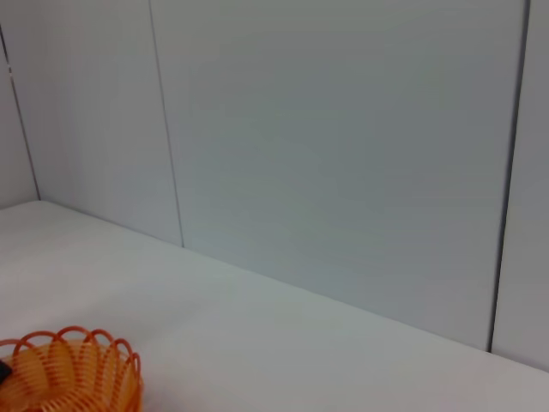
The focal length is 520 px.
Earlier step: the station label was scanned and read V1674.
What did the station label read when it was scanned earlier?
The station label read V1674.
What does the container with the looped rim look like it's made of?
Woven plastic
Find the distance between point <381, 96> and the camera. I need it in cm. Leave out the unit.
45
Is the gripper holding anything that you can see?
Nothing that can be seen
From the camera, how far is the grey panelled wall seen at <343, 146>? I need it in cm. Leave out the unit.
49
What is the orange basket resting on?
The white surface
